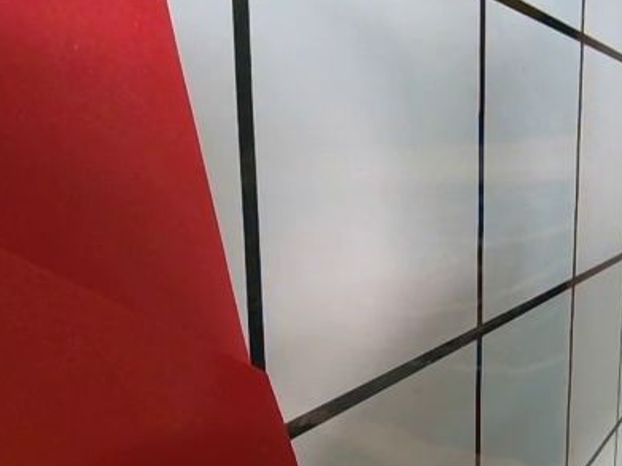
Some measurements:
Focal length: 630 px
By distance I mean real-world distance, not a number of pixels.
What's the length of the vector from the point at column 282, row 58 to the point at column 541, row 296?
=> 16.4 centimetres.
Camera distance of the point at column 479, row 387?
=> 19.6 centimetres.
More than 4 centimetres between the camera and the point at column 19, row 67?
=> Yes.
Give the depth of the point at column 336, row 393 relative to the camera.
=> 13.3 centimetres.
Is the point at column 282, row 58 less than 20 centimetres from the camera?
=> Yes.
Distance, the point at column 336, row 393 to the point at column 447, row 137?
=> 7.7 centimetres.
